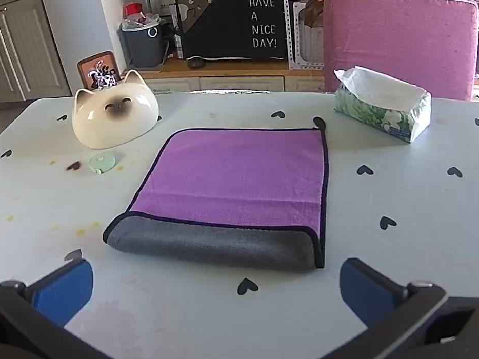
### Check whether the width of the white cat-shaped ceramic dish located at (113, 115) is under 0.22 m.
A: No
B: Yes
B

